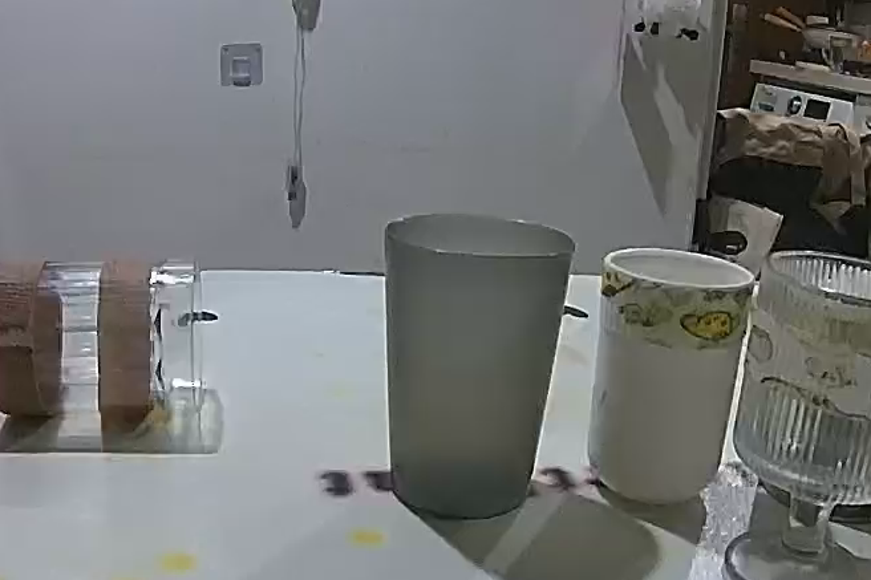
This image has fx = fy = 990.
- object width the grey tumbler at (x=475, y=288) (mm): 65
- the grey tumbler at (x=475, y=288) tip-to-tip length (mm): 127
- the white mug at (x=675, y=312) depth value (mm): 385
